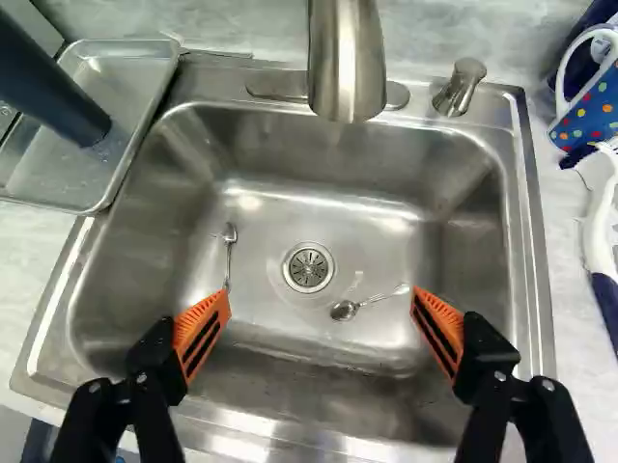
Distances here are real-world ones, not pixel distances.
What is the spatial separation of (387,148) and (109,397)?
0.431 m

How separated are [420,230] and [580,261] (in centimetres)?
25.4

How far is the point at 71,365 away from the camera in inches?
10.70

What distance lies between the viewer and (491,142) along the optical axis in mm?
334

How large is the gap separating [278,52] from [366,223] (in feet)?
1.188

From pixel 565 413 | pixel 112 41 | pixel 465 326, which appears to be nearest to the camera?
pixel 565 413

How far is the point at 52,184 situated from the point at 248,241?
1.054 feet

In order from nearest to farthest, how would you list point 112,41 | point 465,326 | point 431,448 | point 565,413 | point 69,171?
point 565,413 → point 465,326 → point 431,448 → point 69,171 → point 112,41

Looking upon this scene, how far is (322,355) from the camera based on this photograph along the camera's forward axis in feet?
1.470

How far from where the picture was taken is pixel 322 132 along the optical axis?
389mm

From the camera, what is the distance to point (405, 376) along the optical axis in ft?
1.360

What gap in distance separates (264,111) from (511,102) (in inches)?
15.31

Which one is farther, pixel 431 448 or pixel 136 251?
pixel 136 251

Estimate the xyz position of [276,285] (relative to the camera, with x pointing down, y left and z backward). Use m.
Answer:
(0.099, 0.089, -0.500)

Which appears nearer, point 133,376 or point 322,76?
point 133,376

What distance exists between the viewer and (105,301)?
330 mm

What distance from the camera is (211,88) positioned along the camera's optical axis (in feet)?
1.258

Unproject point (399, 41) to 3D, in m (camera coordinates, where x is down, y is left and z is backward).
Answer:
(-0.309, -0.126, -0.354)

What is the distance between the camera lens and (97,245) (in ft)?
1.044

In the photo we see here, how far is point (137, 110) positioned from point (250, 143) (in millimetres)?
184

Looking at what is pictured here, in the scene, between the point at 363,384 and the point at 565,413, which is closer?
the point at 565,413

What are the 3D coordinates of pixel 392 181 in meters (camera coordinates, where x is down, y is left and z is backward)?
(-0.120, -0.153, -0.473)

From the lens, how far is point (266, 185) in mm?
538
